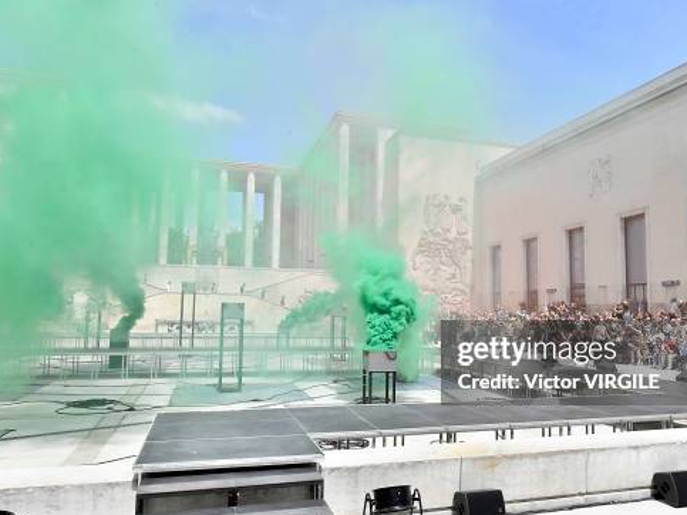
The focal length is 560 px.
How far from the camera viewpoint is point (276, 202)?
44471mm

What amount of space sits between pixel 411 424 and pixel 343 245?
10039 mm

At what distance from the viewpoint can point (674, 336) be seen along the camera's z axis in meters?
13.1

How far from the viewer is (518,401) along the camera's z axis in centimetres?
853

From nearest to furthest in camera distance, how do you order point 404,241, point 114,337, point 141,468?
point 141,468 → point 114,337 → point 404,241

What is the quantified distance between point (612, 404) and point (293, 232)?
4369 cm

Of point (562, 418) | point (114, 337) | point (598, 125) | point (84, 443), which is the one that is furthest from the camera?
point (598, 125)

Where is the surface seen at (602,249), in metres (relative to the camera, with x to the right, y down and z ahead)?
(11.84, -0.36, 25.06)

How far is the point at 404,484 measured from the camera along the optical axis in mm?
4539

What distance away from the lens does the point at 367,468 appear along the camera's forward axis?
4517mm

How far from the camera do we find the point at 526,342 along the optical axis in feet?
38.7

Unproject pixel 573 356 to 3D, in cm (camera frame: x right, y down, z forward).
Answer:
(442, 189, 1049)

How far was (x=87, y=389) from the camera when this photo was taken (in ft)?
42.1

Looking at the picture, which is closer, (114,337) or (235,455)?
(235,455)

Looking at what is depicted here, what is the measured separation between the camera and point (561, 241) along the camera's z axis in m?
28.2

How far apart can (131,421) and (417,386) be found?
7.21 metres

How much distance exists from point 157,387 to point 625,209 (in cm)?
2034

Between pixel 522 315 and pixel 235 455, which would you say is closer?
pixel 235 455

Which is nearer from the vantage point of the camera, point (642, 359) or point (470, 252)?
point (642, 359)

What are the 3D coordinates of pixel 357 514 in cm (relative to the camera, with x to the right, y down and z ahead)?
(12, 209, 450)

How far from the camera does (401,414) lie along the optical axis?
644 centimetres

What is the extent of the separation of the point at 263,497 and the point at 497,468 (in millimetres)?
2055

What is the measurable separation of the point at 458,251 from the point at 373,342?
25.0 m
